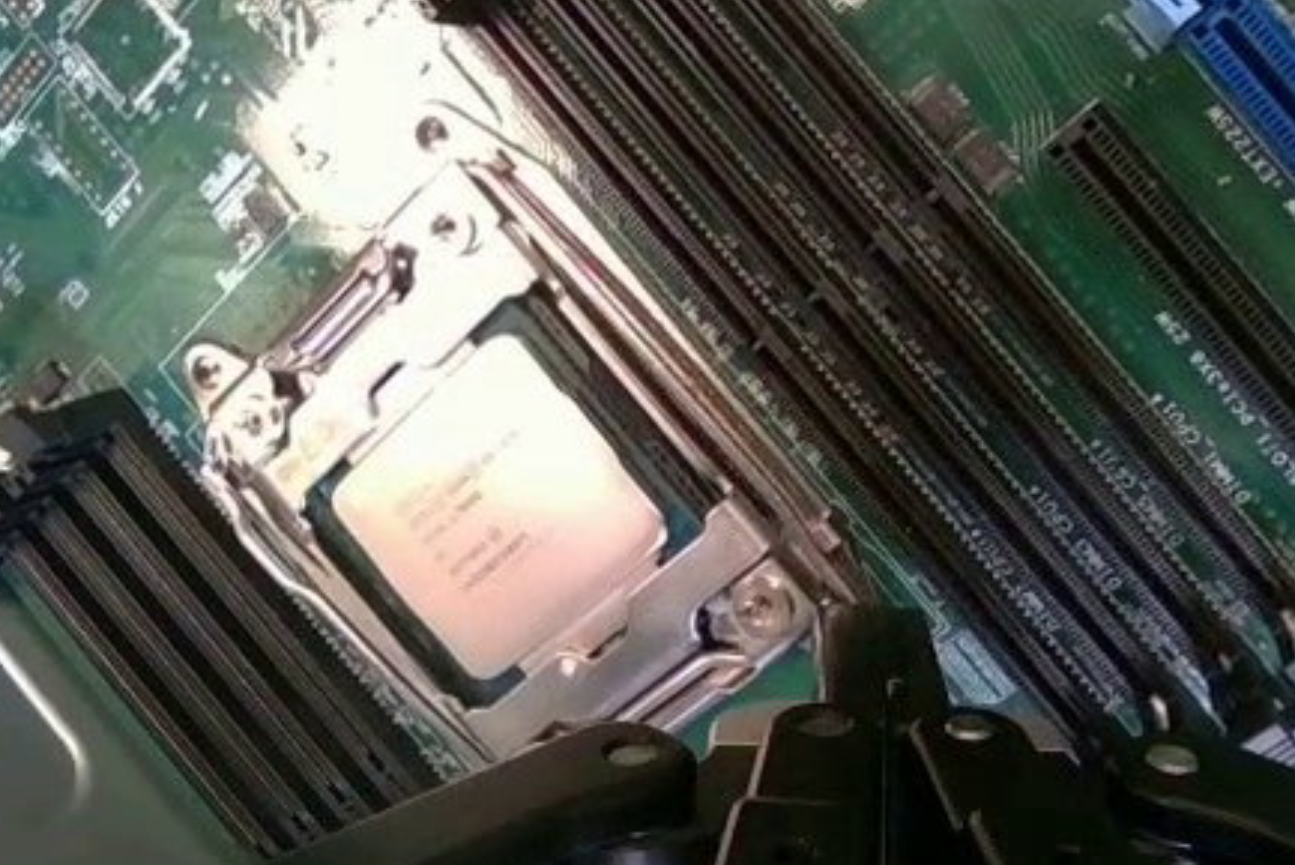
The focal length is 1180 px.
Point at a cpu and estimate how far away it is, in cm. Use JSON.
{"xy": [494, 498], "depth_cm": 16.9}
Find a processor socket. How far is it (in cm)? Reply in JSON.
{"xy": [456, 285], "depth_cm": 16.5}
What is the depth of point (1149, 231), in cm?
14.0
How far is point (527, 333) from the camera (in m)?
0.17
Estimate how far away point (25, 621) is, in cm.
20.3
